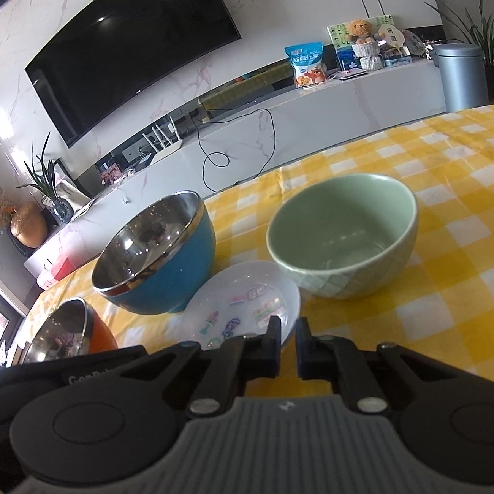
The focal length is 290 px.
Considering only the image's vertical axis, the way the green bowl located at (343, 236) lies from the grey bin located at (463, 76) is down.
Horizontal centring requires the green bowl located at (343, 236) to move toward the left.
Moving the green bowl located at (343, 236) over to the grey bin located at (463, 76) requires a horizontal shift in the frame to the right.
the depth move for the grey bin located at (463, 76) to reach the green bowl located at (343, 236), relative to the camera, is closer
